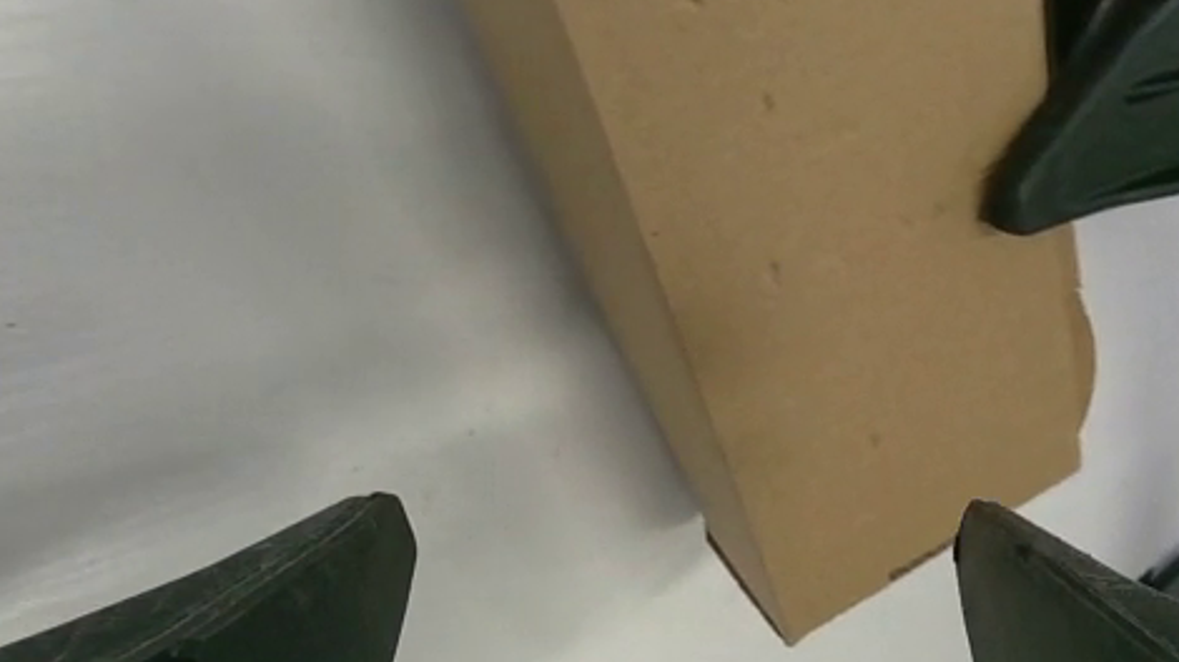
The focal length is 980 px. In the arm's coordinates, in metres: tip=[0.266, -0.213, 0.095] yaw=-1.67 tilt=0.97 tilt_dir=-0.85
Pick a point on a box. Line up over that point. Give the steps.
Box: pixel (758, 8)
Where the gripper would land: (390, 405)
Error right in the picture: about 0.037 m
Error up in the picture: about 0.077 m
Picture right, in the arm's axes = (cos(yaw), sin(yaw)) = (cos(-1.67), sin(-1.67)) = (-0.099, -0.995)
Picture up, in the arm's axes = (-sin(yaw), cos(yaw)) = (0.995, -0.099)
Move = error right * picture right + error up * picture up = 0.037 * (-0.099, -0.995) + 0.077 * (0.995, -0.099) = (0.073, -0.044) m
Goal = tip + move = (0.266, -0.213) + (0.073, -0.044) = (0.339, -0.257) m
Length of the move = sqrt(0.073^2 + (-0.044)^2) = 0.085 m
Already lined up (within 0.02 m)? 0.085 >= 0.02, so no
